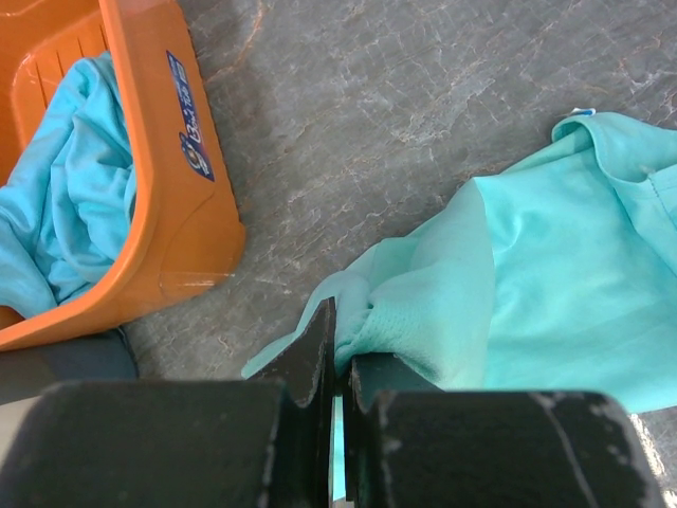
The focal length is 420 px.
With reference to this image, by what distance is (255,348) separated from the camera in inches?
15.78

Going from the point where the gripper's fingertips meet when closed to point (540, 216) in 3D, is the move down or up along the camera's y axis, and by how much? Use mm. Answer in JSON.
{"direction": "up", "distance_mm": 49}

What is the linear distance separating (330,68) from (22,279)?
34.6 cm

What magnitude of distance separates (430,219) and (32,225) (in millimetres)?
360

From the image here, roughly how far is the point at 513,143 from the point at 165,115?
28.4 cm

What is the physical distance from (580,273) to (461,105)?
17.7 centimetres

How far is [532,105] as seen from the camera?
0.357m

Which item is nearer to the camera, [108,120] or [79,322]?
[79,322]

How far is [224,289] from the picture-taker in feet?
1.368

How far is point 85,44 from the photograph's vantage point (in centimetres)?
46.8

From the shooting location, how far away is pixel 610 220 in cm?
31.8

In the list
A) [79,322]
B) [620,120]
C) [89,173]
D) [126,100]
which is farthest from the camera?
[89,173]

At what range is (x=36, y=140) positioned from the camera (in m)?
0.403

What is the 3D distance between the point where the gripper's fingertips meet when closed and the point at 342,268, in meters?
0.237

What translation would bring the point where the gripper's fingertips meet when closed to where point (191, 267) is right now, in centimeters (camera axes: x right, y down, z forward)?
(-12.0, -1.0, 18.1)

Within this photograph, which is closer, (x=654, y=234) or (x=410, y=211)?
(x=654, y=234)

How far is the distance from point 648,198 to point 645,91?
0.103m

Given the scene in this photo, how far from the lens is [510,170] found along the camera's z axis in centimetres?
34.5

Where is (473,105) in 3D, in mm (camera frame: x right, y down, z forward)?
(115, -135, 370)

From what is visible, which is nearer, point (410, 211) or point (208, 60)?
point (410, 211)

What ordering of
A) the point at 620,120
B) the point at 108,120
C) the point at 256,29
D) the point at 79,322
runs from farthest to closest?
the point at 256,29, the point at 108,120, the point at 620,120, the point at 79,322

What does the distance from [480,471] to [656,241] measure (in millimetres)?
354

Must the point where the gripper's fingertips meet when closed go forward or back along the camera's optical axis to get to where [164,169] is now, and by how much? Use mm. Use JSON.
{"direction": "forward", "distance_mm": 126}

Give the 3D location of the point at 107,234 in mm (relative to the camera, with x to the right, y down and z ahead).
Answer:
(-213, -19, 370)

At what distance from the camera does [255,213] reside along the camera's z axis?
416 mm

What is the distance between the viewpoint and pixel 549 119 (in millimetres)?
352

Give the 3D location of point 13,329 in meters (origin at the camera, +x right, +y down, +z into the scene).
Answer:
(-0.212, 0.047, 0.262)
